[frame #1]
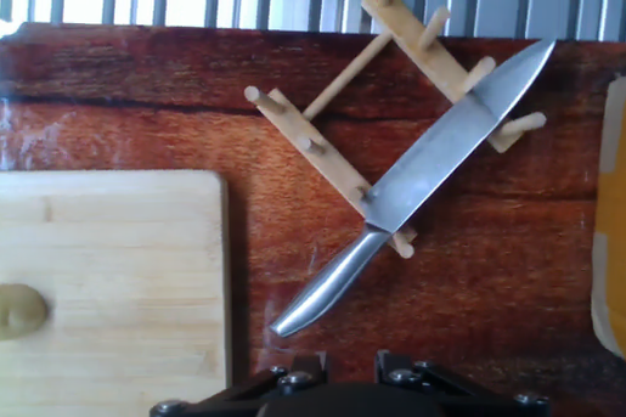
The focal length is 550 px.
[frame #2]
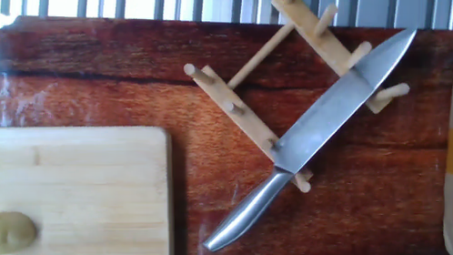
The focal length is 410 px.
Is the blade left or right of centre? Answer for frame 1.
Right.
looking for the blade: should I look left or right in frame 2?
Right.
